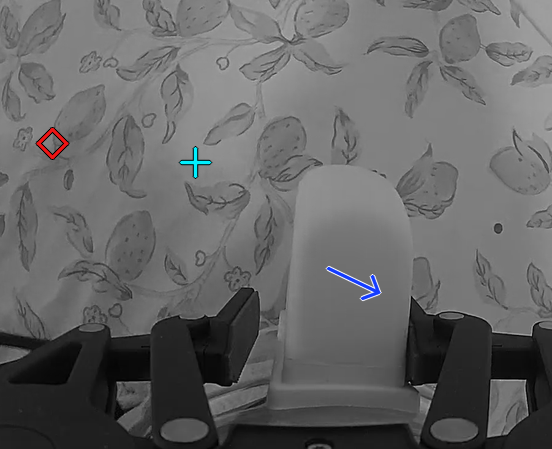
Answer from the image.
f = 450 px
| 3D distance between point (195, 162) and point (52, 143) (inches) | 3.8 |
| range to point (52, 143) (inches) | 10.3 |
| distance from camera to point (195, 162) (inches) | 10.2 |
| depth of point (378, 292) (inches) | 4.5 |
